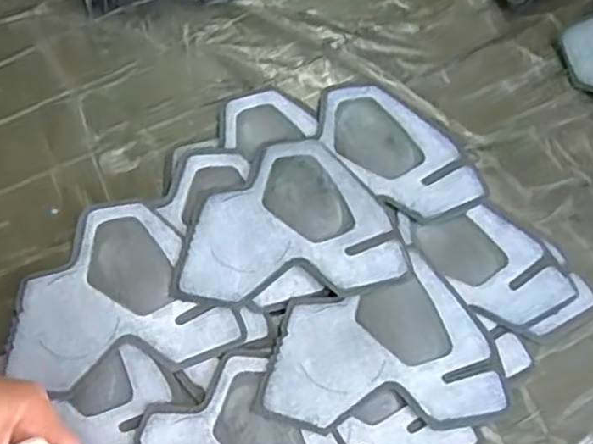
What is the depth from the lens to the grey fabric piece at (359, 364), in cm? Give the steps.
Edges: (263, 397), (507, 398)
Actual size across the line of sight ~ 13.2 cm
Apparent size = sqrt((507 - 263)**2 + (398 - 397)**2) = 244 px
Focal length ~ 630 px
Distance from the camera = focal length * actual size / apparent size = 630 * 13.2 / 244 = 34.1 cm
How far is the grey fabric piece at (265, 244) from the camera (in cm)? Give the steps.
Edges: (183, 262), (406, 262)
Actual size across the line of sight ~ 12.7 cm
Apparent size = 406 - 183 = 223 px
Distance from the camera = focal length * actual size / apparent size = 630 * 12.7 / 223 = 35.9 cm
